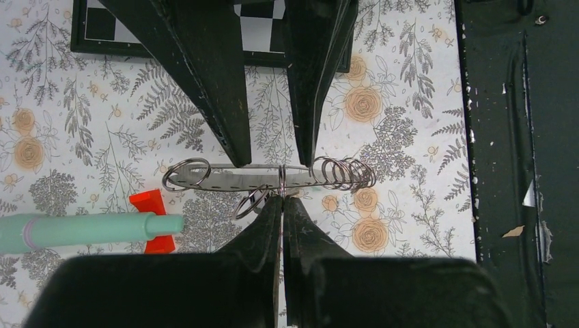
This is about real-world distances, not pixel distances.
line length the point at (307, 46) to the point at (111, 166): 34.5 cm
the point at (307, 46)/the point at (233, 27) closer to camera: the point at (307, 46)
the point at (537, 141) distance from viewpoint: 31.1 cm
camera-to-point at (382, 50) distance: 32.5 cm
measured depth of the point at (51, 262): 36.4 cm
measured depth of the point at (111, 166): 35.4 cm
